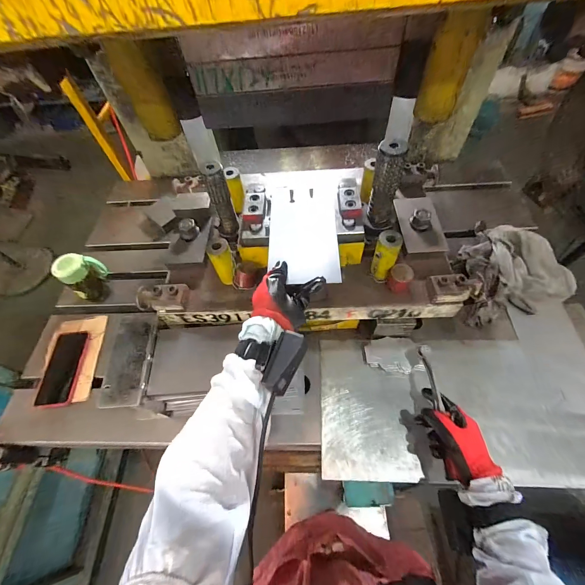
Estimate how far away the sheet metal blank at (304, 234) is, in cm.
53.5
